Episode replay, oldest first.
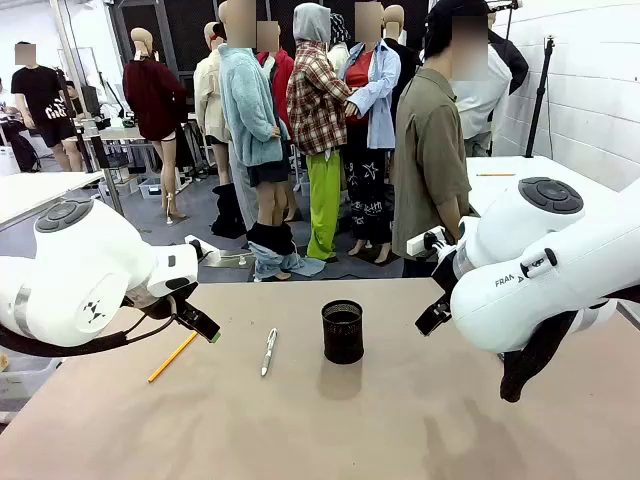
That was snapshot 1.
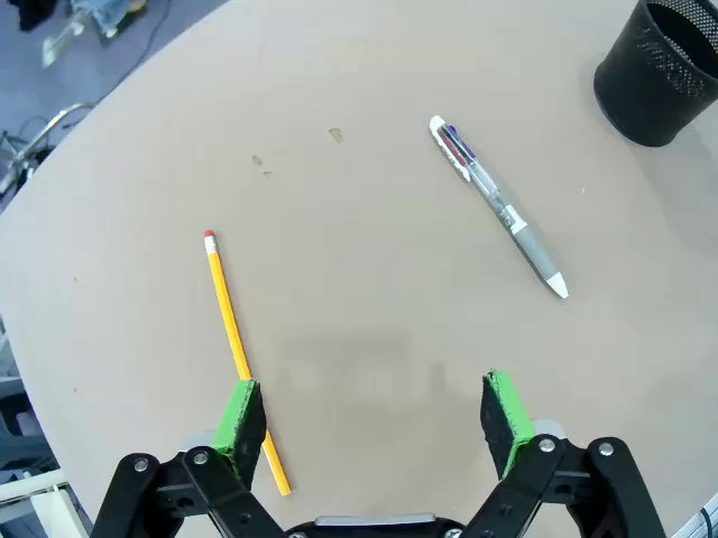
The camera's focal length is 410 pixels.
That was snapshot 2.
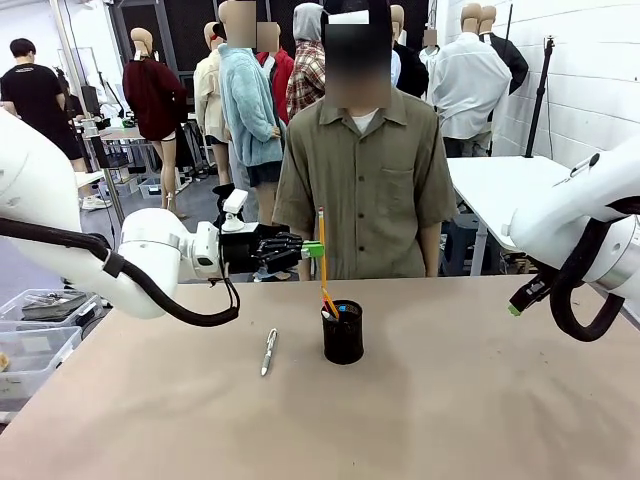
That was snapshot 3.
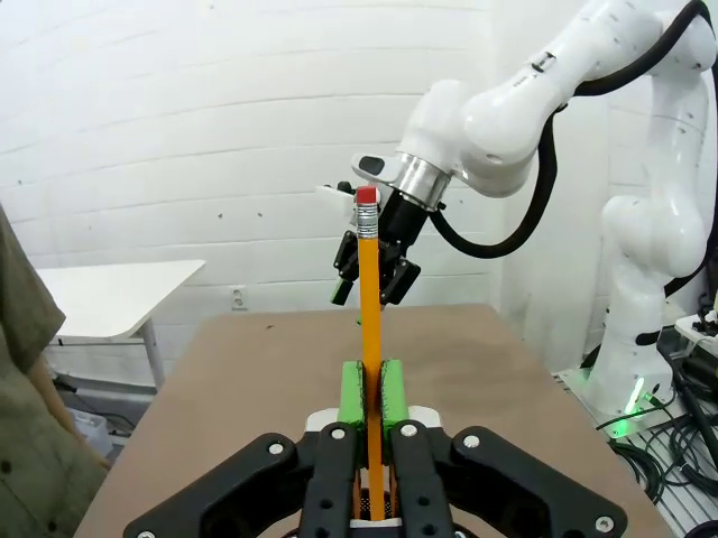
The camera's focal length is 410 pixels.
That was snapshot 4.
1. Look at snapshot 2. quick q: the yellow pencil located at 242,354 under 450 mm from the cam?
Yes
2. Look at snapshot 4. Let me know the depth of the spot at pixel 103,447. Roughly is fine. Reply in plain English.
Looks like 1463 mm.
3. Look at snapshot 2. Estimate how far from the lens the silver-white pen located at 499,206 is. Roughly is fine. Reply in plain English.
It's 240 mm away.
